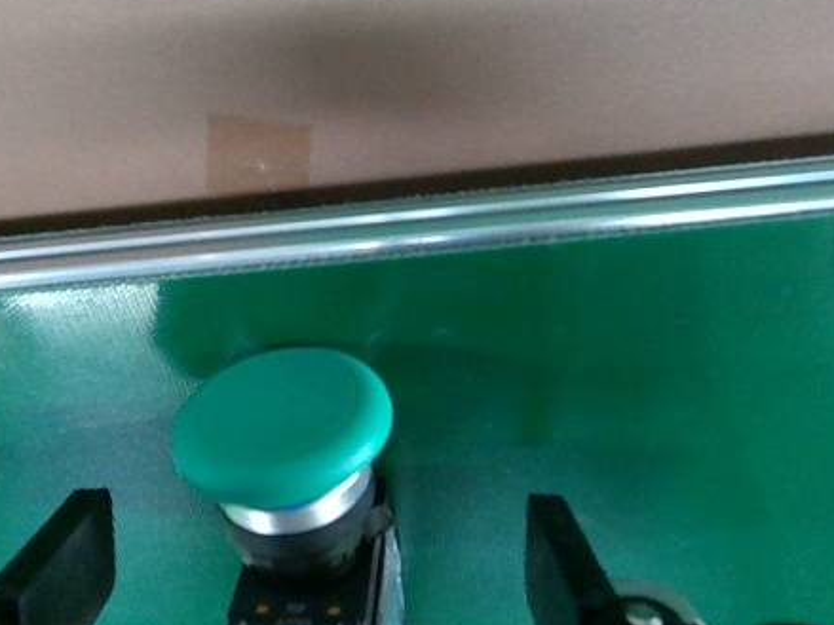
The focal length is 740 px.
What's the horizontal offset of the green-capped button at (284,426) from the tool tip in this view?
Answer: 6 millimetres to the left
Estimate the distance from the camera to the green-capped button at (284,426).
Answer: ~132 millimetres
